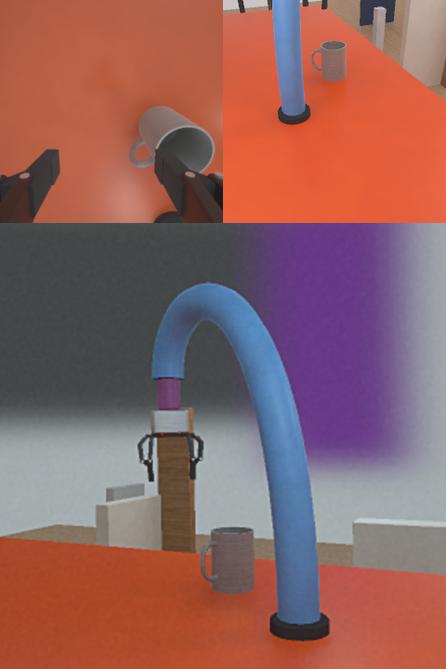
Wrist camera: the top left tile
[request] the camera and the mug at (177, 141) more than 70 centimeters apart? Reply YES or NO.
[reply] NO
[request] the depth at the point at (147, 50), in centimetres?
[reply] It's roughly 30.7 centimeters from the lens.
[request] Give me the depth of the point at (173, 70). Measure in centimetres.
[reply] I'd estimate 31.8 centimeters.
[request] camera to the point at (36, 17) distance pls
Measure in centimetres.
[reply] I'd estimate 28.4 centimeters.
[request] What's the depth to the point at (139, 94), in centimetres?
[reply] Roughly 32.8 centimeters.
